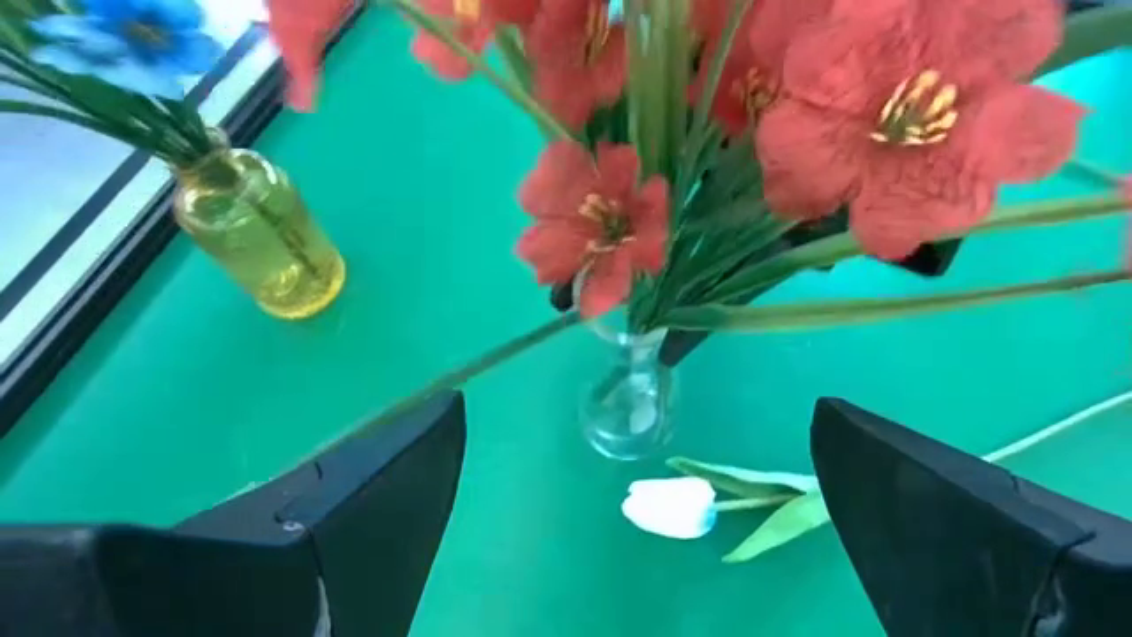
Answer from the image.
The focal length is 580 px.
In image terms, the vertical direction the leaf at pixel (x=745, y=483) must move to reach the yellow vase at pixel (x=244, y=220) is up.
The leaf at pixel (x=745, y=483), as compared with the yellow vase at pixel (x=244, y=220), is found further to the right in the image.
